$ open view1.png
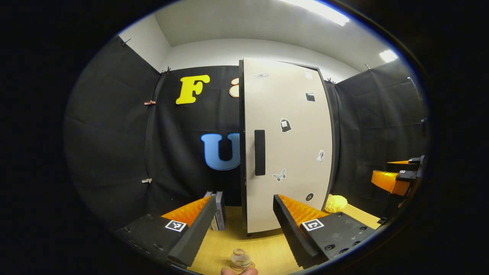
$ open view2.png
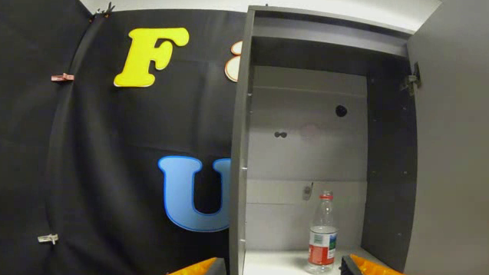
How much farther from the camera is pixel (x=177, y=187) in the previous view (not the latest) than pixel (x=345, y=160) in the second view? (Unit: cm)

16.5 cm

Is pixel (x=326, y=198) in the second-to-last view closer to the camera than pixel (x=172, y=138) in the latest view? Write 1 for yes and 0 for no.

1

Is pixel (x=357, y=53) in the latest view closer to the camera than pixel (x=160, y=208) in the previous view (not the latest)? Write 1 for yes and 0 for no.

1

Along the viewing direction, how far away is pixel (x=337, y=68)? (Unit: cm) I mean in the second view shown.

66.2 cm

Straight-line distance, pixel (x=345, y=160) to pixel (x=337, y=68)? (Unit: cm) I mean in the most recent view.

31.0 cm

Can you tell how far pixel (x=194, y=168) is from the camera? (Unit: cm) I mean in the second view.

83.7 cm

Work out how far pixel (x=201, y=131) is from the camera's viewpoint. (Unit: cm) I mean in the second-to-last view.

87.0 cm

